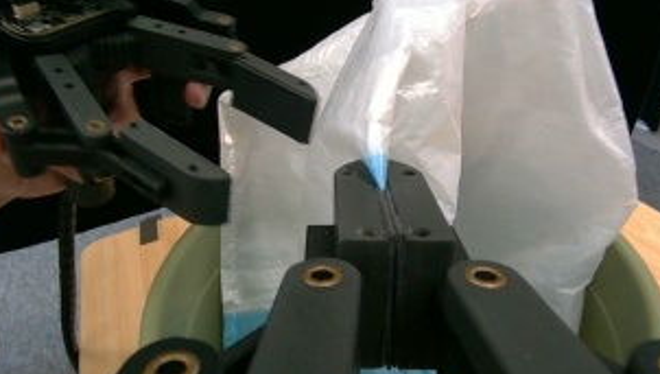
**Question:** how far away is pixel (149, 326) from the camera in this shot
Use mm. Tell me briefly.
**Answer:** The estimated depth of pixel (149, 326) from the camera is 200 millimetres.

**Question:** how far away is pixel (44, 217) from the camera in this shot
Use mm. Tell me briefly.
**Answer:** The estimated depth of pixel (44, 217) from the camera is 1259 millimetres.

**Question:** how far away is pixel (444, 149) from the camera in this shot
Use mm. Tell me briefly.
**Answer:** The estimated depth of pixel (444, 149) from the camera is 129 millimetres.

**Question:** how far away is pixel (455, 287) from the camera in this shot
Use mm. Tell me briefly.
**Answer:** The estimated depth of pixel (455, 287) from the camera is 69 millimetres.

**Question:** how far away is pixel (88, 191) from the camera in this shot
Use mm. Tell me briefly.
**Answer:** The estimated depth of pixel (88, 191) from the camera is 248 millimetres.

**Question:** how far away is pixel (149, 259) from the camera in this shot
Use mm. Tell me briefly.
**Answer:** The estimated depth of pixel (149, 259) from the camera is 531 millimetres.

